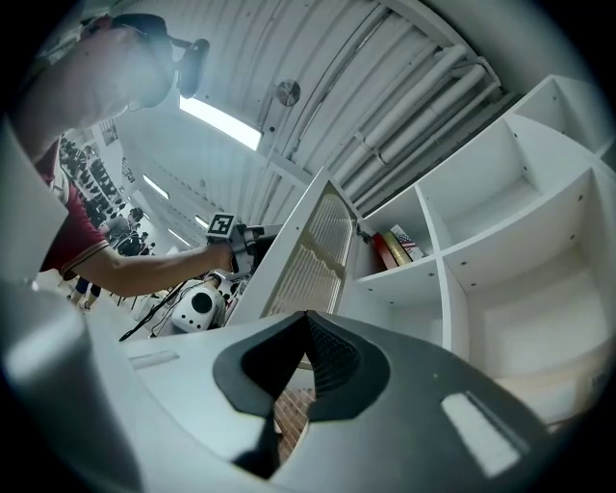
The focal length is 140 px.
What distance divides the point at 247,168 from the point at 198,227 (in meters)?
3.241

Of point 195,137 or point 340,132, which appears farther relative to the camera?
point 195,137

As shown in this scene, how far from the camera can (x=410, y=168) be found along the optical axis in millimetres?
927

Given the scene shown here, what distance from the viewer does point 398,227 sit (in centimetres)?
49.9

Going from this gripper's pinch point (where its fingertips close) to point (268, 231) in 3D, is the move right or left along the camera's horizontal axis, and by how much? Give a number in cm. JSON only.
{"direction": "left", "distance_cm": 8.9}

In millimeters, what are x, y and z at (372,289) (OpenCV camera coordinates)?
(208, 155, 447)

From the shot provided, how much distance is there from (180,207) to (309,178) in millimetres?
3944

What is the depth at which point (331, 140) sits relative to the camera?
1.255m

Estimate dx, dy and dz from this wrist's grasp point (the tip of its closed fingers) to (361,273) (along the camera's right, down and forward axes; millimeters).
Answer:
(194, 59, 390)

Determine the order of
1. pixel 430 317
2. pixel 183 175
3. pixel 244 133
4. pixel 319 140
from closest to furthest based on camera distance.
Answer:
pixel 430 317 → pixel 244 133 → pixel 319 140 → pixel 183 175

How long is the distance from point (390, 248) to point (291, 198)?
1.763m

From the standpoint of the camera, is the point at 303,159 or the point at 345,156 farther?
the point at 303,159

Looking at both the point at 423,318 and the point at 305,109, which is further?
the point at 305,109

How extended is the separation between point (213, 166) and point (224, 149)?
480mm

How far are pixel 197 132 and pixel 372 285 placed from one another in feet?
9.014

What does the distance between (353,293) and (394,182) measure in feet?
3.550

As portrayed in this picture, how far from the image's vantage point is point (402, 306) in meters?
0.467

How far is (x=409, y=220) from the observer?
543mm

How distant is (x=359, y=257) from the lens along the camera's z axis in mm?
528

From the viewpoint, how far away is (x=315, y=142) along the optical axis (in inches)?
51.96

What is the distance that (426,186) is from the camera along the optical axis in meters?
0.416

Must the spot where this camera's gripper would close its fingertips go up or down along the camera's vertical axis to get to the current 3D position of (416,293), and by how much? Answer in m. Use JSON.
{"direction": "down", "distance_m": 0.102}

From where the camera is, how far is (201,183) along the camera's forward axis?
2.362 metres

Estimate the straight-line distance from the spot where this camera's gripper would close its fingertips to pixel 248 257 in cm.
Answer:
23.2

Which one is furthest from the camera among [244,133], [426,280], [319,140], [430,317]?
[319,140]

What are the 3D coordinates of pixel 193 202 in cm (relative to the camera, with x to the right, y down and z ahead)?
(-248.0, -86.0, 260.2)

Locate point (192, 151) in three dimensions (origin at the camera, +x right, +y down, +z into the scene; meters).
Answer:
(-1.958, -1.523, 1.805)
